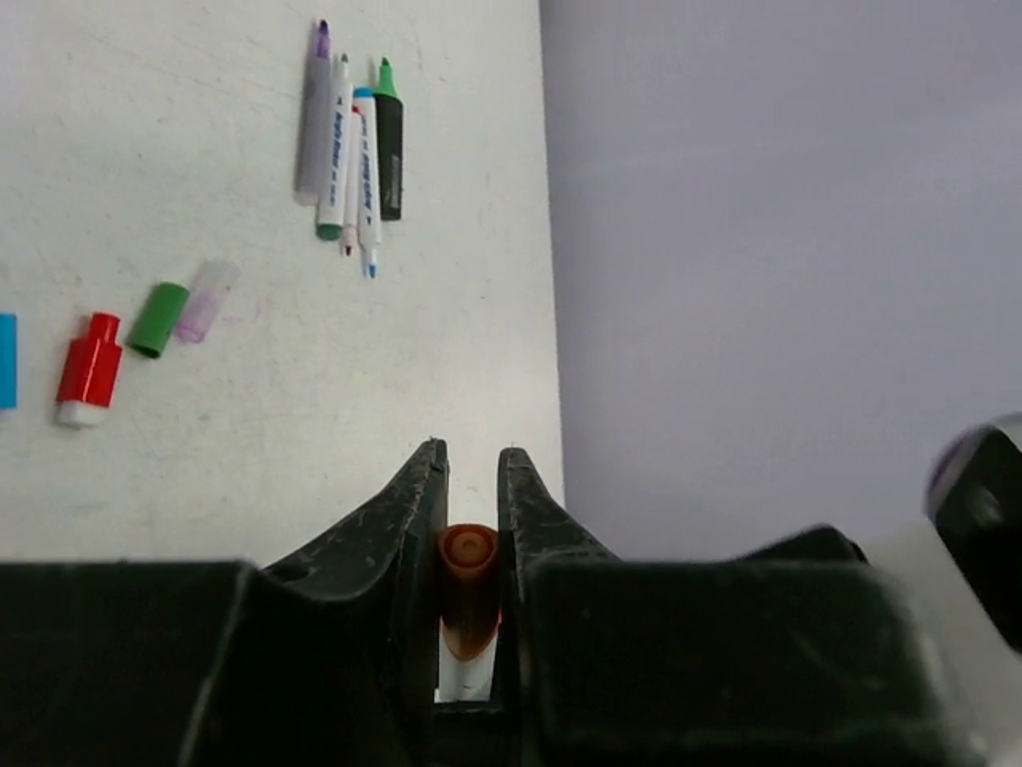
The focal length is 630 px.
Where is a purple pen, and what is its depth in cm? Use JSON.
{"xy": [316, 87], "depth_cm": 33.8}
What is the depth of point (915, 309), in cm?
63.0
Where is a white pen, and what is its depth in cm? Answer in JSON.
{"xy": [339, 131], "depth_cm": 35.0}
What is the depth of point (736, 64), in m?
0.673
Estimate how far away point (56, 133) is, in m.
0.219
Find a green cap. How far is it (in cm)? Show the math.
Pixel: (154, 326)
Edge pixels: (140, 353), (174, 285)
Size in pixels = sqrt((174 - 140)**2 + (353 - 285)**2) = 76 px
Physical size ~ 3.1 cm
Depth = focal length * physical size / size in pixels = 630 * 3.1 / 76 = 25.7 cm
